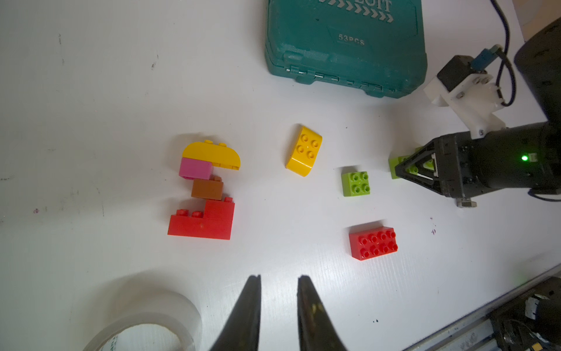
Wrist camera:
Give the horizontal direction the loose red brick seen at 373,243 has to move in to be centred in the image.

Left

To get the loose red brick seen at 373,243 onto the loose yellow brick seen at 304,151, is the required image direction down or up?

Up

